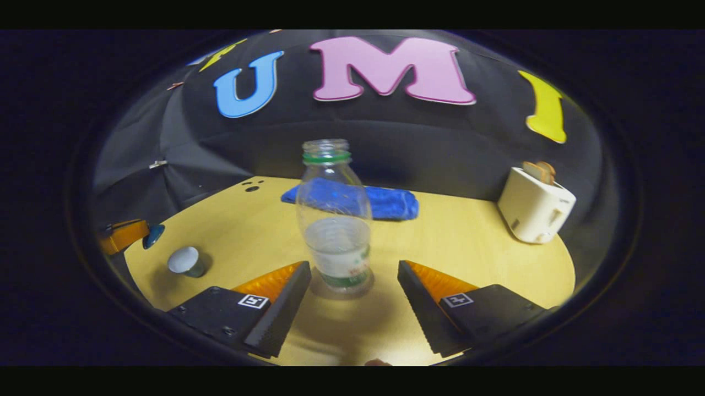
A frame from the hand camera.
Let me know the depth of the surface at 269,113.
0.485 metres.

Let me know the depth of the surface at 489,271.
0.208 metres.

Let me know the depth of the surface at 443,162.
0.461 metres.

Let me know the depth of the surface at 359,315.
0.181 metres.

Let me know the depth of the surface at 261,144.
0.586 metres.

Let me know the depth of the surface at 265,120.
0.509 metres.

